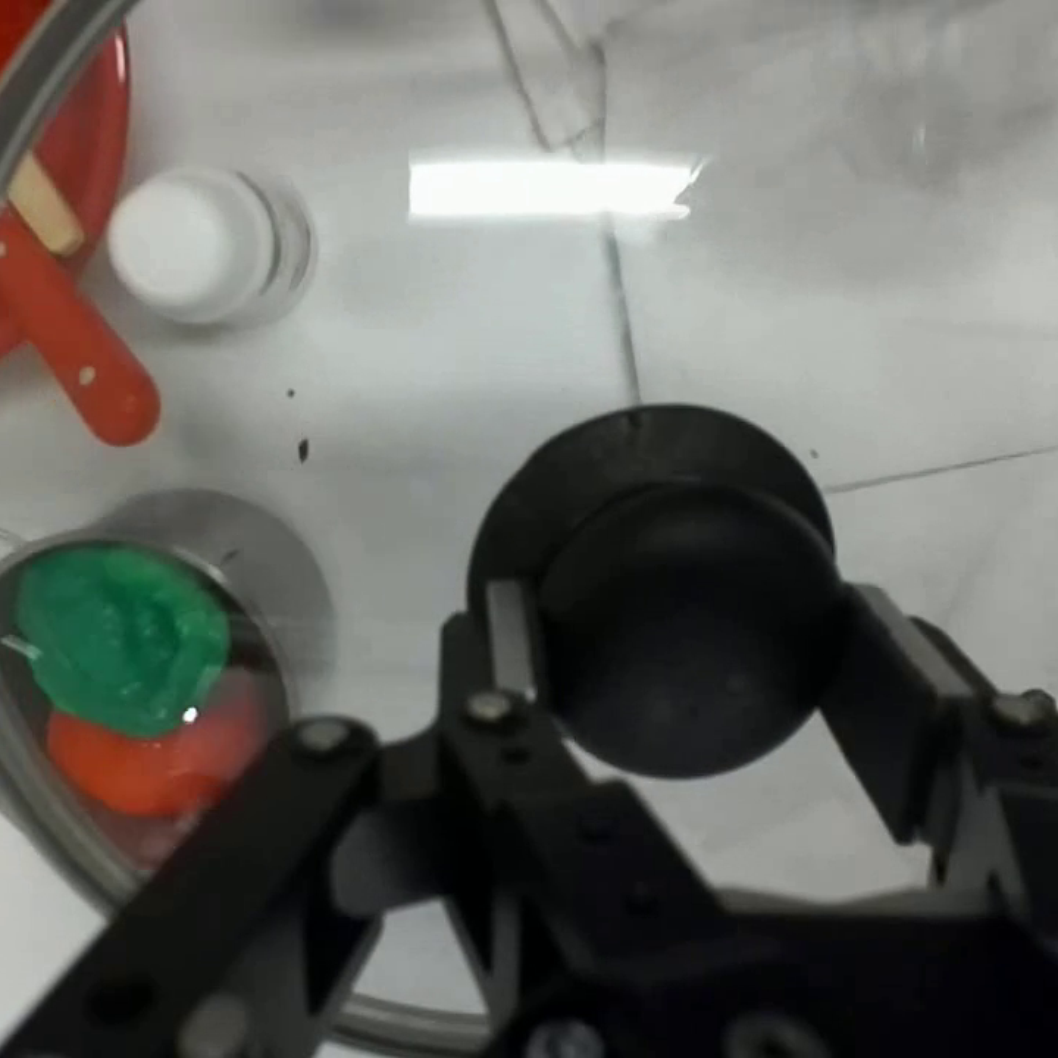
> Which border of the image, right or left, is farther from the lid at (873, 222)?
Left
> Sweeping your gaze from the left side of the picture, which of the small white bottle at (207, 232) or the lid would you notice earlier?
The small white bottle
